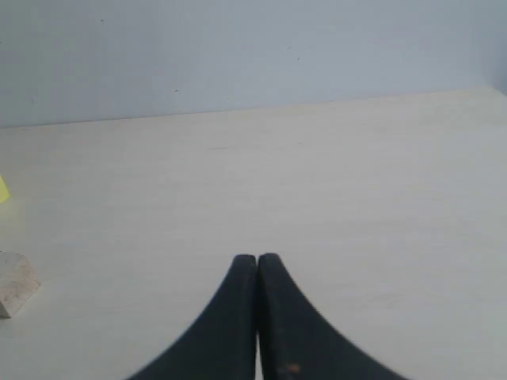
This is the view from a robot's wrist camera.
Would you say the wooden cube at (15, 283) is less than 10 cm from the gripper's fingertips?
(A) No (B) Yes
(A) No

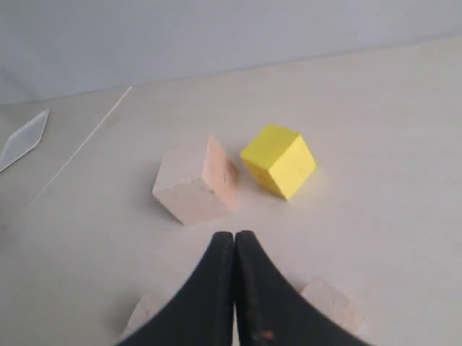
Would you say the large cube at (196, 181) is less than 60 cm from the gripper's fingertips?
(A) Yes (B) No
(A) Yes

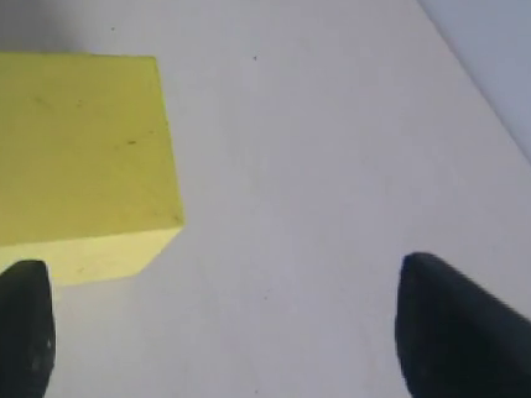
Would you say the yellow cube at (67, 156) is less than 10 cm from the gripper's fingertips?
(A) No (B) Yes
(B) Yes

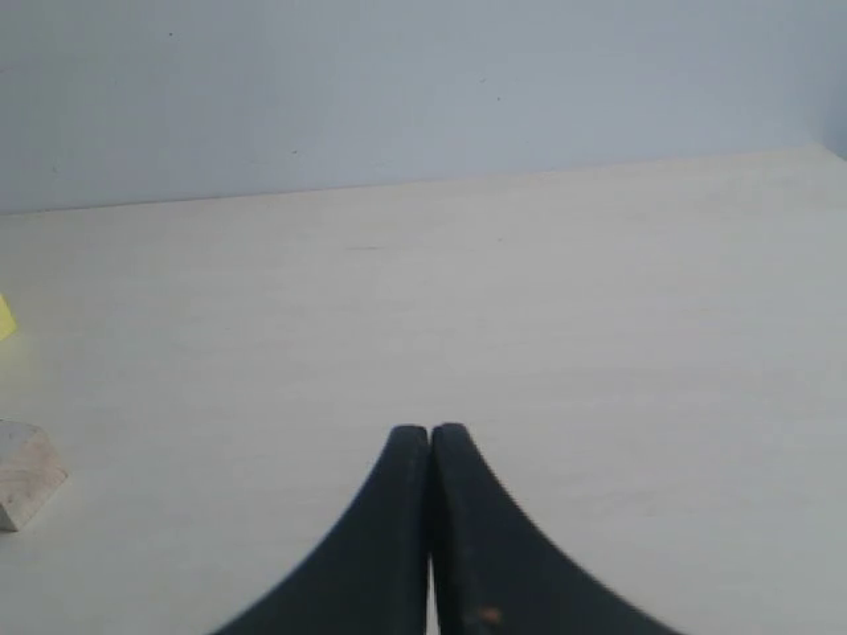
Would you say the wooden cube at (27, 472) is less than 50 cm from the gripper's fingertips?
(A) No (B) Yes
(B) Yes

